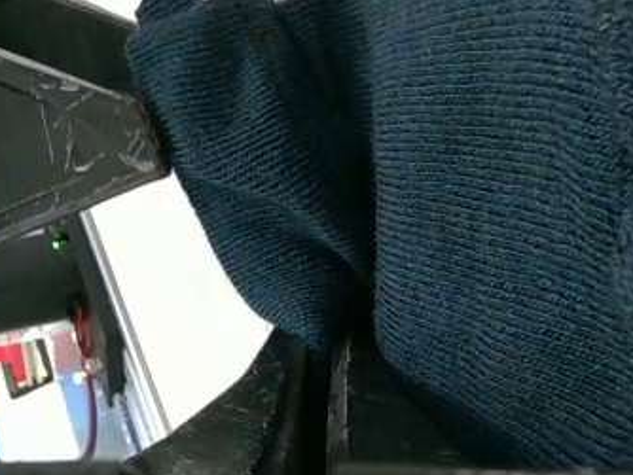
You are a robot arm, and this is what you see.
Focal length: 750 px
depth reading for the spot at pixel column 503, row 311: 87 millimeters.
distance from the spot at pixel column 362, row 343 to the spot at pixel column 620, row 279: 57 millimeters.
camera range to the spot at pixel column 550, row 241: 79 millimeters.
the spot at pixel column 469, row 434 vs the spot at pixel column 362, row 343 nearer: The spot at pixel column 469, row 434.
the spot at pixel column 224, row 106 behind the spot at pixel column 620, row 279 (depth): 48 millimeters.
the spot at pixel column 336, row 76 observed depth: 120 millimeters.
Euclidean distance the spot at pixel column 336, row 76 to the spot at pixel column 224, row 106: 19 millimeters.
